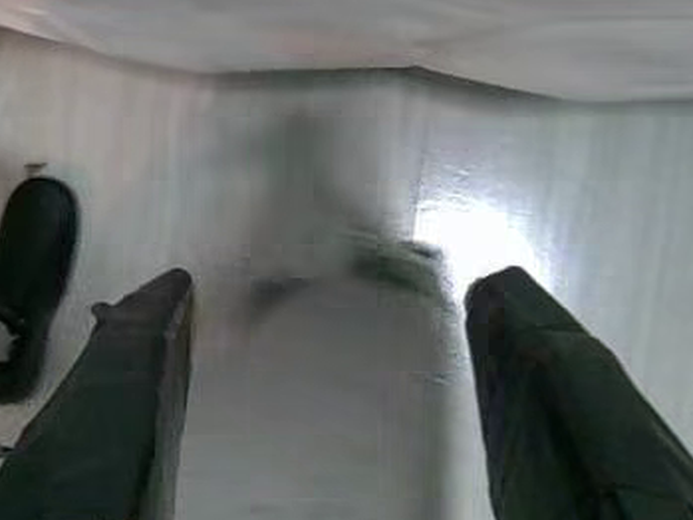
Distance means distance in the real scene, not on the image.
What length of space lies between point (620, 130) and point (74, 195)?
42.2 centimetres

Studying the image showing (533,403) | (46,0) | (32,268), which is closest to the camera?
(533,403)

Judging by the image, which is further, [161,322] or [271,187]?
[271,187]

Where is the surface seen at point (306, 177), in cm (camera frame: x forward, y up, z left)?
(62.6, 6.4, 3.2)

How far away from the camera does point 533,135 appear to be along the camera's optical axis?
62.5 centimetres

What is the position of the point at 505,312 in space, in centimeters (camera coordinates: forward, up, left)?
(9.4, -0.6, -1.7)

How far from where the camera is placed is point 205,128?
2.043ft

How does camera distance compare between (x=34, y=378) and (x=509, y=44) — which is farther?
(x=34, y=378)

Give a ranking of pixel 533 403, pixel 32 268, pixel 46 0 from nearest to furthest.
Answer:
pixel 533 403, pixel 46 0, pixel 32 268

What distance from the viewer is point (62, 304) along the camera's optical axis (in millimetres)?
628

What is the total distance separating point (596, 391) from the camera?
0.08 metres

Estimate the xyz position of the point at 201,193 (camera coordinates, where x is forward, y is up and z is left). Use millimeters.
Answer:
(627, 52, 115)

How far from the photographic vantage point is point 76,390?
7.4 centimetres

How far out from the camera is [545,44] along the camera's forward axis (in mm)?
383

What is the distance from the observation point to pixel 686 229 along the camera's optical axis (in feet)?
2.08

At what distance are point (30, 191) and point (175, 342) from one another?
550 mm

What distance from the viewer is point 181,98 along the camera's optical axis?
621mm

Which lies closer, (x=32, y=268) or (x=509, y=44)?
(x=509, y=44)

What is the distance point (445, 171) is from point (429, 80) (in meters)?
0.07

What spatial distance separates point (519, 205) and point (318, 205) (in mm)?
151

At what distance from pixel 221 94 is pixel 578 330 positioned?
22.17 inches

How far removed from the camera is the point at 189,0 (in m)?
0.36

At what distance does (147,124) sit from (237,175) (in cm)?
8.2
